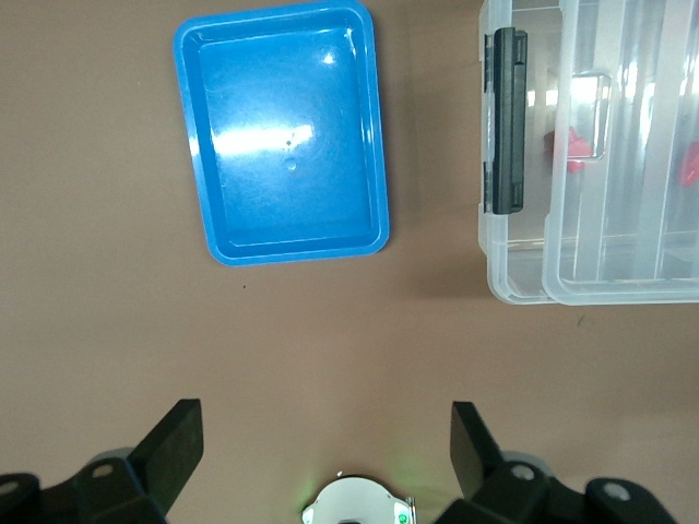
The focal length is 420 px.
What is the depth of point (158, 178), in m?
0.621
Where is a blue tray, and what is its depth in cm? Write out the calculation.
Pixel: (280, 86)
Edges: (190, 143), (380, 124)
Span in the image = sqrt((380 - 190)^2 + (143 - 124)^2) = 191 px
Physical span ≈ 26.2 cm
Depth = focal length * physical span / span in the image = 420 * 26.2 / 191 = 57.6 cm
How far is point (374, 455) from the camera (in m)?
0.722
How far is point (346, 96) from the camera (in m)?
0.582
